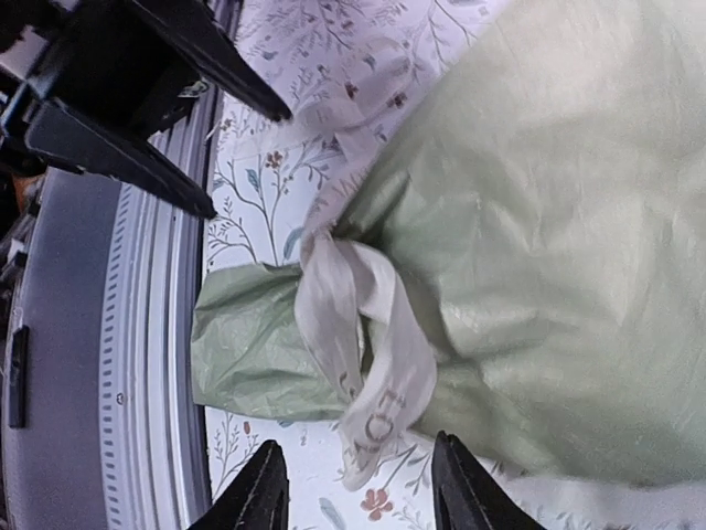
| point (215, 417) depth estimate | 23 cm. |
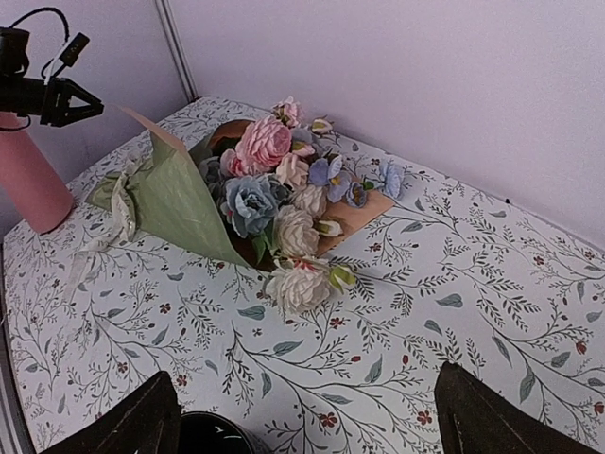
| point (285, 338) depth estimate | 33 cm. |
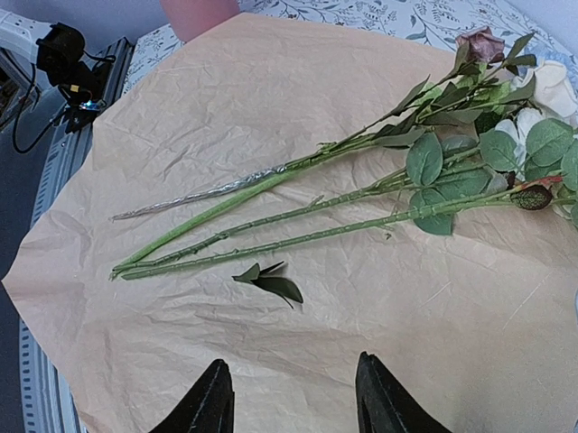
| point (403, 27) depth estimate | 36 cm. |
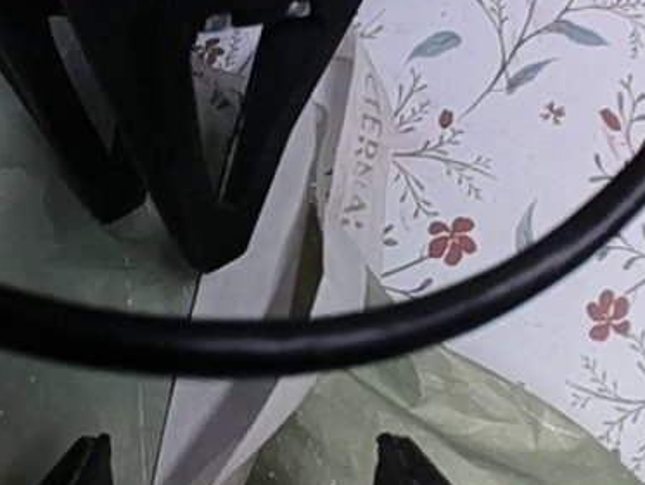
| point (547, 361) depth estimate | 19 cm. |
